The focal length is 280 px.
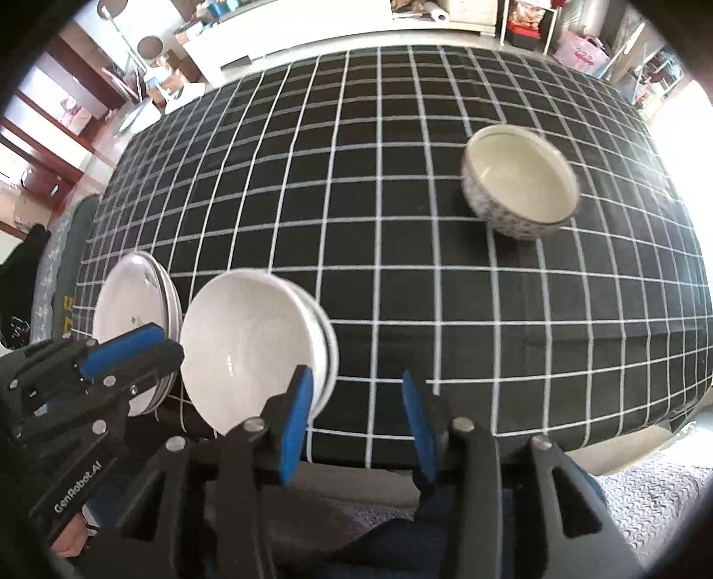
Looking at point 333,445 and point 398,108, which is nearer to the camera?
point 333,445

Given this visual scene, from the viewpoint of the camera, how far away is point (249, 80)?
0.321 metres

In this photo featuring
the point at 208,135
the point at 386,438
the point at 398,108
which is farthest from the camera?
the point at 208,135

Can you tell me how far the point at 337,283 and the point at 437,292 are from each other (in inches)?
3.14

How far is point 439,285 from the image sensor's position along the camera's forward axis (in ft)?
0.671

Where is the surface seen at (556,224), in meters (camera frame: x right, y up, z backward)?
(0.137, 0.054, -0.146)

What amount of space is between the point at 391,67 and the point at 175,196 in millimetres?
339

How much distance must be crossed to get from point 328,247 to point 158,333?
151 millimetres

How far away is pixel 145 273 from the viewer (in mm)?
222

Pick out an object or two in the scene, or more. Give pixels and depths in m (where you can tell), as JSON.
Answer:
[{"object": "white bowl", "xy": [250, 343]}, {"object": "patterned bowl", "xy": [519, 189], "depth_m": 0.184}]

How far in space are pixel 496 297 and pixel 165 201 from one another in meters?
0.403

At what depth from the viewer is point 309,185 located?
0.245 meters

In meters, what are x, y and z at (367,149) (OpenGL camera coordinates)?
(0.010, 0.152, -0.242)

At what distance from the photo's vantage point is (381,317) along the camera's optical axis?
0.681ft

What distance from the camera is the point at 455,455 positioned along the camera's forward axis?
0.069 m

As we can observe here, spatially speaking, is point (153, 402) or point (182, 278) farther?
point (182, 278)

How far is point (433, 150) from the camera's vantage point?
23.0 centimetres

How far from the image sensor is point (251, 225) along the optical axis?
0.247 metres
